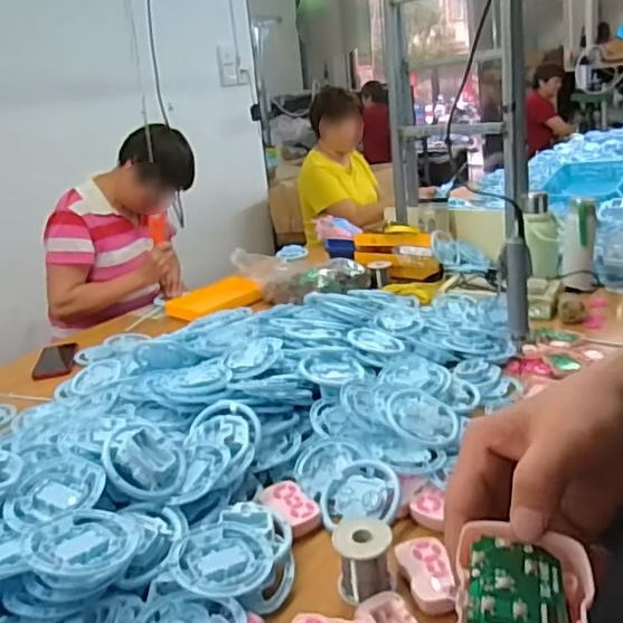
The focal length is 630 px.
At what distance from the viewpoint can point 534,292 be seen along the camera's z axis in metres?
1.401

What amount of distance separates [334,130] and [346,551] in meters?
2.009

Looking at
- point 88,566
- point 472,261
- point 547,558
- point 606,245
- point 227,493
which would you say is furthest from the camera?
point 472,261

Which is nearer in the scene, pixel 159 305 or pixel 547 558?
pixel 547 558

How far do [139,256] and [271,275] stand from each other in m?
0.357

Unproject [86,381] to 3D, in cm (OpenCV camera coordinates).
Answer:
(-43.3, 13.1, 122.6)

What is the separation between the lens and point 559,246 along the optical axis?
1.549 metres

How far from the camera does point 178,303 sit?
5.202 ft

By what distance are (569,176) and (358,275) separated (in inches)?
47.85

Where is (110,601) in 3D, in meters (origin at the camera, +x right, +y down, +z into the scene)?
(-0.198, 0.281, 0.650)

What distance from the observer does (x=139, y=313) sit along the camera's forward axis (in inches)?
65.37

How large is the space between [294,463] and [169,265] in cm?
92.2

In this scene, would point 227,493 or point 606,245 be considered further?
point 606,245

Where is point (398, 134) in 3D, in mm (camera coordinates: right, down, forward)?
(249, -507, 1760)

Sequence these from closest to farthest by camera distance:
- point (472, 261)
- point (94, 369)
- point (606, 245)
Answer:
point (94, 369)
point (606, 245)
point (472, 261)

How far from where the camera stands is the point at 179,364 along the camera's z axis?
3.554 feet

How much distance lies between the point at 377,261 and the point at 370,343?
0.526 m

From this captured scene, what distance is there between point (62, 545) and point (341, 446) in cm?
38.5

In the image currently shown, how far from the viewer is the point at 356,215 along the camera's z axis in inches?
89.47

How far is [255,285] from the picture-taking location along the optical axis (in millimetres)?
1600

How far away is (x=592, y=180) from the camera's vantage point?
2220 mm

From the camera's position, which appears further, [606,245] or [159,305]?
[159,305]

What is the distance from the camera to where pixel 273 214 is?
9.596ft
